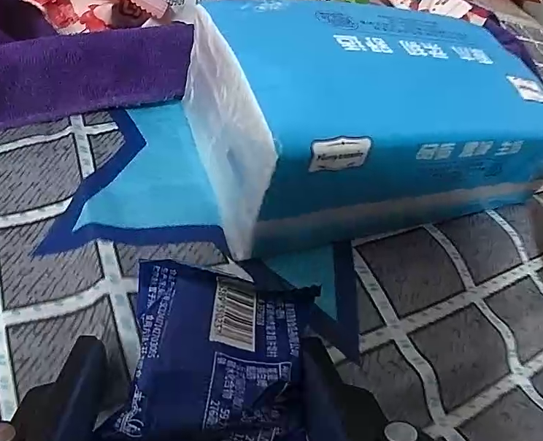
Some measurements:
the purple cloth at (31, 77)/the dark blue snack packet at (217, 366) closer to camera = The dark blue snack packet.
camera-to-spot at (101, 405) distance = 10.8 centimetres.
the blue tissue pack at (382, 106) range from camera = 12.9 centimetres.
